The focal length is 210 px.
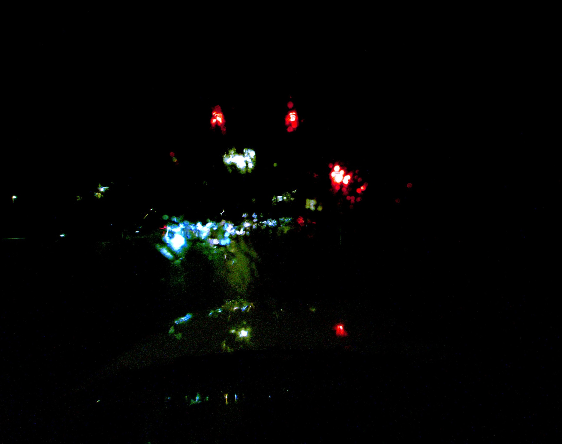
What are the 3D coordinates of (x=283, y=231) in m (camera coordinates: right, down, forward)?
(-0.37, 3.62, 70.72)

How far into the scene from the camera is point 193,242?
18.9 m

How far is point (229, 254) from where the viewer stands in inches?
390

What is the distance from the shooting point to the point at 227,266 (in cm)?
716

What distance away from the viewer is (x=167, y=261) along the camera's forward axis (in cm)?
828

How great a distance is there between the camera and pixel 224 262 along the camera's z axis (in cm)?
779

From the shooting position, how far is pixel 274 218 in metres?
70.8

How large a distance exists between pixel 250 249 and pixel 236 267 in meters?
4.18

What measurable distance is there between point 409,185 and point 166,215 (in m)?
34.0

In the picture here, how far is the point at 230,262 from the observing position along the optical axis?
803 centimetres

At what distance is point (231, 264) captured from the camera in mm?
7567

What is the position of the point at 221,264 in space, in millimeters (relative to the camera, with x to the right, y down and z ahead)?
(-2305, 1556, 7581)

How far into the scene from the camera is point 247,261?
7883 millimetres

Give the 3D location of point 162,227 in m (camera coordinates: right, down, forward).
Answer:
(-20.83, 1.14, 35.66)
